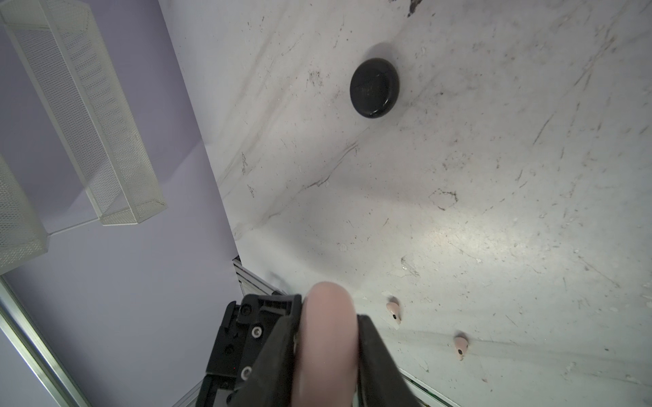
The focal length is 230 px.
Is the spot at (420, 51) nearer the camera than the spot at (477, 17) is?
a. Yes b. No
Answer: b
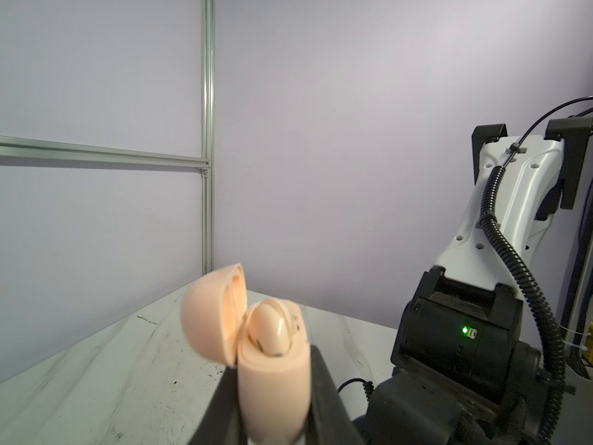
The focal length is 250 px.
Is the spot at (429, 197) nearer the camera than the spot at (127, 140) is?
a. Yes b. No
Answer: b
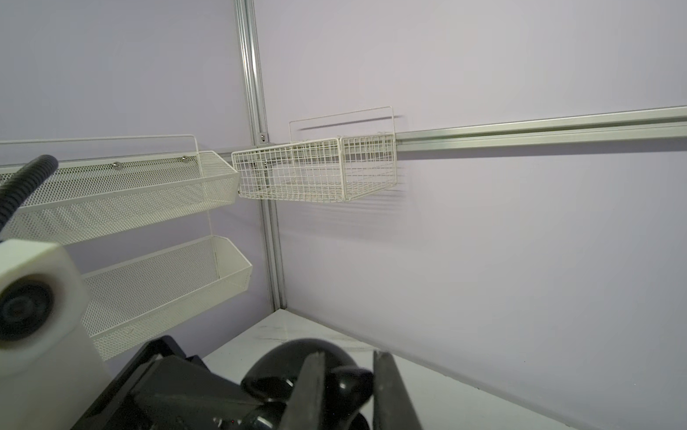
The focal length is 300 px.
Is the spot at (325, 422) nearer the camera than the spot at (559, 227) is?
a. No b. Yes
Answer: b
